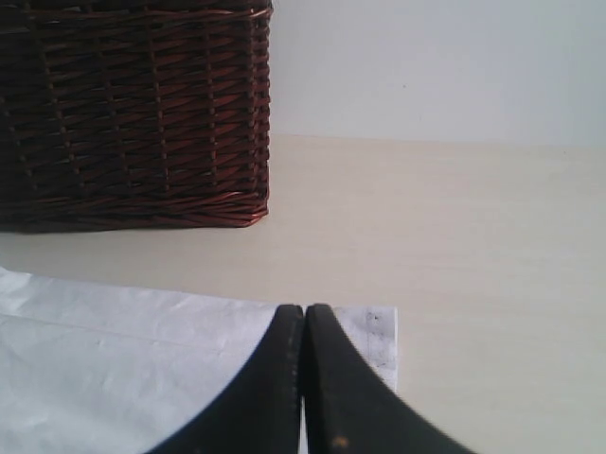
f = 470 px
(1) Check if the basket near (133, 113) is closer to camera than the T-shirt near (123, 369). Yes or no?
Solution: no
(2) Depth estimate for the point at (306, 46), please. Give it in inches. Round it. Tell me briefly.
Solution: Looks like 24 inches.
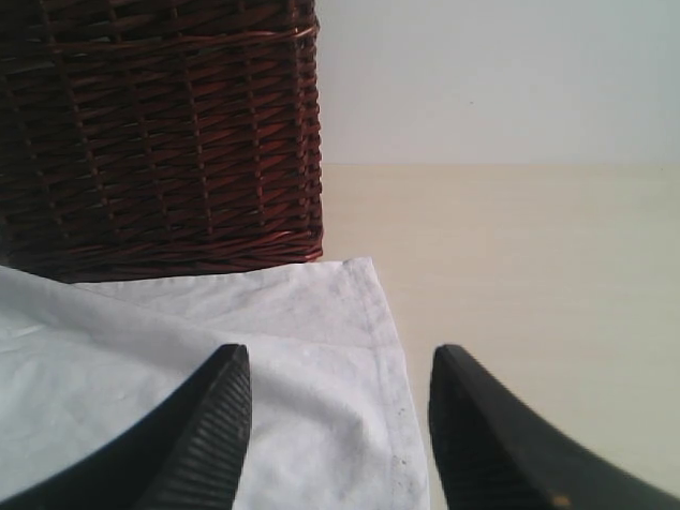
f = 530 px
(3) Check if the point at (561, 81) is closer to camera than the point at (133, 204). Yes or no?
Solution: no
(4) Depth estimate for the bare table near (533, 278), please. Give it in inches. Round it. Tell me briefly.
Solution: Looks like 18 inches.
